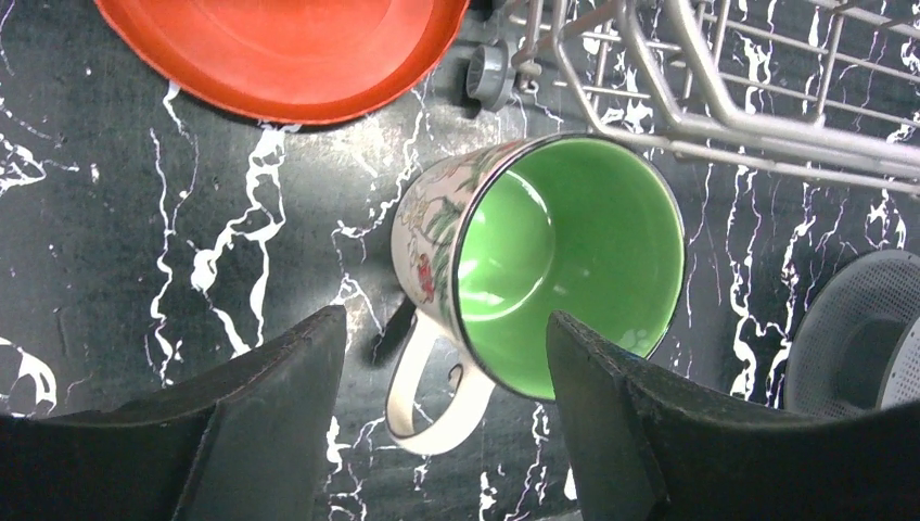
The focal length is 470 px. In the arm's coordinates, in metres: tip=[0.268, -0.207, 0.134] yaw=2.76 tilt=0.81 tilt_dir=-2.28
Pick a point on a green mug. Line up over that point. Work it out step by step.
Green mug: pixel (538, 227)
Spot straight below the gripper: (379, 271)
Error right in the image ~ 0.086 m
Error up in the image ~ 0.024 m
Image right, in the arm's axes = (cos(yaw), sin(yaw)) = (cos(2.76), sin(2.76)) = (-0.928, 0.372)
Image up, in the arm's axes = (-sin(yaw), cos(yaw)) = (-0.372, -0.928)
Move = error right * image right + error up * image up = 0.086 * (-0.928, 0.372) + 0.024 * (-0.372, -0.928) = (-0.089, 0.010) m
New position = tip + move = (0.268, -0.207) + (-0.089, 0.010) = (0.179, -0.197) m
Distance to move = sqrt((-0.089)**2 + 0.010**2) = 0.090 m
Already lined up (within 0.02 m)? 0.090 >= 0.02, so no
